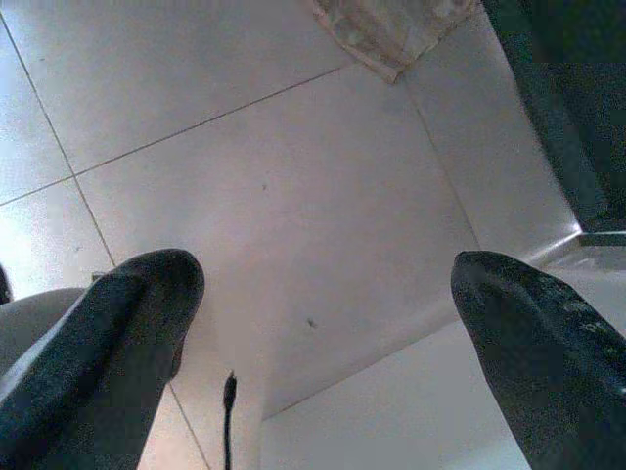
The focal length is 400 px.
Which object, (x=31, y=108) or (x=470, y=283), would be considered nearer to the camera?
(x=470, y=283)

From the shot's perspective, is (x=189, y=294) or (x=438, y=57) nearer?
(x=189, y=294)

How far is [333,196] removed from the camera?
699 millimetres

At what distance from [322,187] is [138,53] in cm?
37.6

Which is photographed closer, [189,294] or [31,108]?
[189,294]

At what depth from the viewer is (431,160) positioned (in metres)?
0.720

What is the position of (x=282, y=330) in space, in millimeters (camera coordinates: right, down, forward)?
(-55, 177, 702)

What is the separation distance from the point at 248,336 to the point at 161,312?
25.39 inches

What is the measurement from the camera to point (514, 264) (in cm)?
8.2

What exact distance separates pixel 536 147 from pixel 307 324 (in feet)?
1.764

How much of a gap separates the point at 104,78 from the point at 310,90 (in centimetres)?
34.0

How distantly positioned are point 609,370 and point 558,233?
0.799 metres

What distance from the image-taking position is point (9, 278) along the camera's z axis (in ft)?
2.081

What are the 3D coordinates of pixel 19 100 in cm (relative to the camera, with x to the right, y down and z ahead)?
(-47.3, -20.9, 63.6)

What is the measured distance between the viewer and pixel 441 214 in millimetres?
727

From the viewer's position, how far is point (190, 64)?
25.95 inches

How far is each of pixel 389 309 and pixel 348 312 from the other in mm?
75

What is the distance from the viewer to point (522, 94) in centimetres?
73.1

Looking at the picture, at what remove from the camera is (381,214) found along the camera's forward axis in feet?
2.339

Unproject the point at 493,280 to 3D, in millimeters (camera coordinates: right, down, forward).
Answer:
(37, 10, 82)

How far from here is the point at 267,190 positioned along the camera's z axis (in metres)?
0.682
